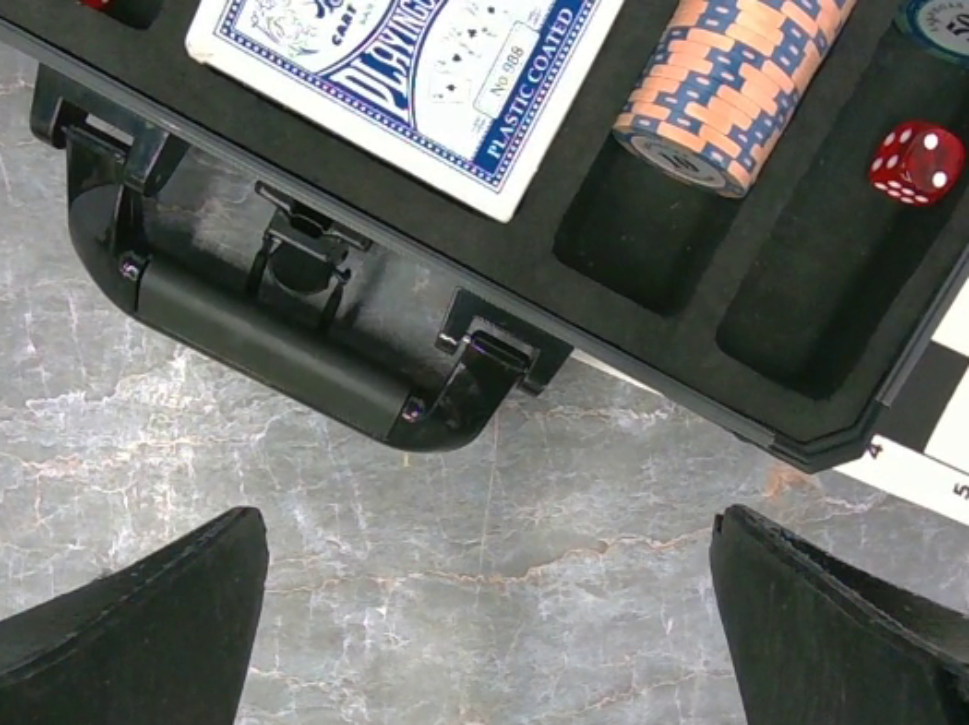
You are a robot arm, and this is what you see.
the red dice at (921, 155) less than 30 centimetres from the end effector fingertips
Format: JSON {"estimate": true}
